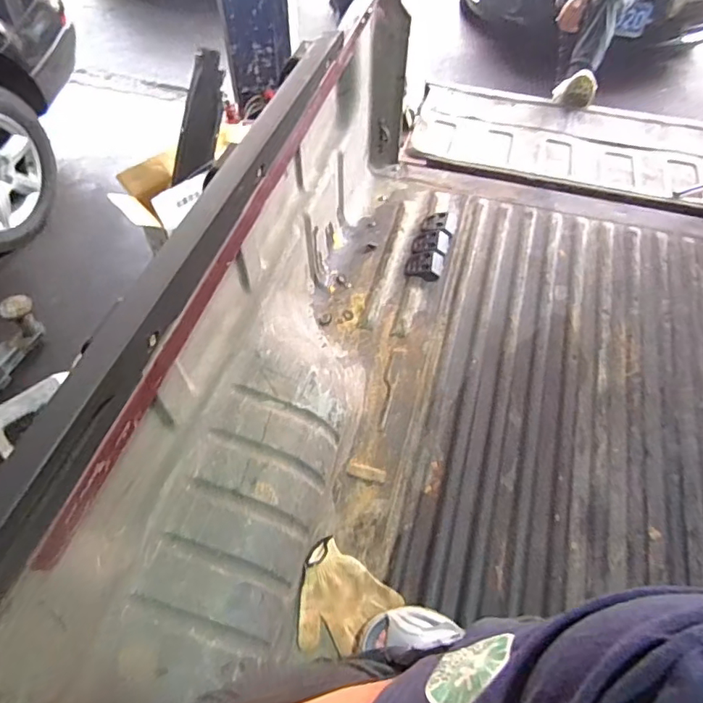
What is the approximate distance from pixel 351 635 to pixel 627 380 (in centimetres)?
83.8

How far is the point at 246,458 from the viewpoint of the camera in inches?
33.70

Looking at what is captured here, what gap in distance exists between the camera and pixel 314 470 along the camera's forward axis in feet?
2.96

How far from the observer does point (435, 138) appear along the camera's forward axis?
1.75 meters

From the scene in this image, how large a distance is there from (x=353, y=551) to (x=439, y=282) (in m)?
0.71

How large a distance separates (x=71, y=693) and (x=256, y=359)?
544 mm

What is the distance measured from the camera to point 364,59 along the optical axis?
1.28 metres

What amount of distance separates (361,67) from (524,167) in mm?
669

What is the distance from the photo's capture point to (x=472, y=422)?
1.13 metres

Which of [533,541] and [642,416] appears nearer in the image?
[533,541]

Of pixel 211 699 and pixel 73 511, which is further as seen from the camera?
pixel 211 699

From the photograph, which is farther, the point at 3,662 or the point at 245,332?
the point at 245,332

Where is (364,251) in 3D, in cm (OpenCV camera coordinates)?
(3.5, -27.8, 141.9)

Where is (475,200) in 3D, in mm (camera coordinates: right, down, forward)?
(373, -456, 1539)

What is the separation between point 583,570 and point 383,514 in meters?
0.39

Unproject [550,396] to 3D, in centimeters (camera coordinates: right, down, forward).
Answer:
(45.6, 10.4, 116.7)

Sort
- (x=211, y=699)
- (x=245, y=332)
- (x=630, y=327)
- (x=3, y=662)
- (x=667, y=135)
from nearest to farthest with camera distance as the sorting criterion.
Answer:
(x=3, y=662), (x=211, y=699), (x=245, y=332), (x=630, y=327), (x=667, y=135)

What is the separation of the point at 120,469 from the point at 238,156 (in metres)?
0.49

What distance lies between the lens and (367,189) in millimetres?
1544

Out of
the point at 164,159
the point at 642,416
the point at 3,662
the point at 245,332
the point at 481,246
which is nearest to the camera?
the point at 3,662

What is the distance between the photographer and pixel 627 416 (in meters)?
1.15

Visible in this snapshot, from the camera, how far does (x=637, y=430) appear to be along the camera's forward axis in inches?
44.33

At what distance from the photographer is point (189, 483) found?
811 millimetres
